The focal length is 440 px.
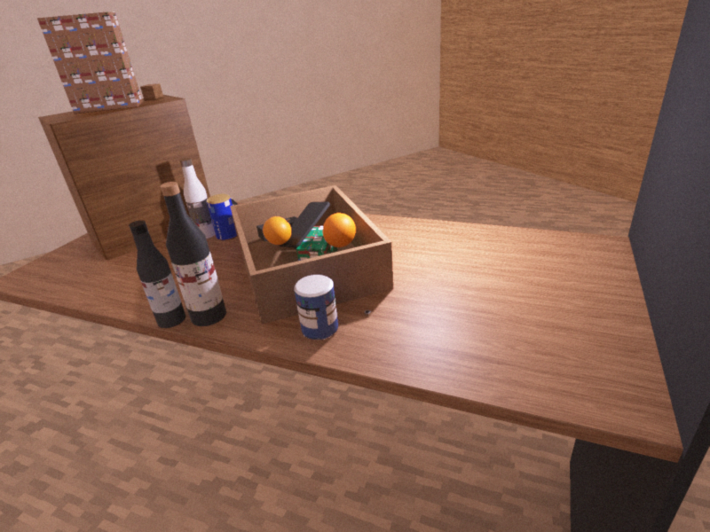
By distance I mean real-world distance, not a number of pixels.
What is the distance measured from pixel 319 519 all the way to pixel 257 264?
3.019 feet

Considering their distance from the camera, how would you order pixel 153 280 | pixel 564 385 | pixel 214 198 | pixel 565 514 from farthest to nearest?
1. pixel 565 514
2. pixel 214 198
3. pixel 153 280
4. pixel 564 385

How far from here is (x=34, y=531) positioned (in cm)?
151.5

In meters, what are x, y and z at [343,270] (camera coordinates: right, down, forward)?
(-0.025, 0.010, 0.931)

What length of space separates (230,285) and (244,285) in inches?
1.37

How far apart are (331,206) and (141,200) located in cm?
53.4

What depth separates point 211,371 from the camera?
7.019ft

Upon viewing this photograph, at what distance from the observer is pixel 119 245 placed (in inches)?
49.01

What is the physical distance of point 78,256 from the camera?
1.274 m

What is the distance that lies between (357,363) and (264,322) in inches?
9.28

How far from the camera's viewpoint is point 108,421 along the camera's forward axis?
1915 mm

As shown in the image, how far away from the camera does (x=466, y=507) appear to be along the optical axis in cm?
146.8

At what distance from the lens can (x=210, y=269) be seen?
896mm

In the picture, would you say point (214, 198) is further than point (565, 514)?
No

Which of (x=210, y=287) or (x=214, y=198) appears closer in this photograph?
(x=210, y=287)

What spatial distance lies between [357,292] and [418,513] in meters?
0.932

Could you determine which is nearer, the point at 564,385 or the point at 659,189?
the point at 564,385

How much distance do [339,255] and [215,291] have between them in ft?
0.880

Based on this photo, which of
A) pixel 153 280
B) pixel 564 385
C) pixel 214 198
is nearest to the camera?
pixel 564 385

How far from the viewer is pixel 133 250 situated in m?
1.276

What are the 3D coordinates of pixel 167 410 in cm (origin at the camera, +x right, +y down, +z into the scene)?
(-82.4, 63.7, 194.1)

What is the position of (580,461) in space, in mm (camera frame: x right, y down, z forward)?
(696, 603, 1362)

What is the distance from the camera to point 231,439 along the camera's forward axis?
178.2cm
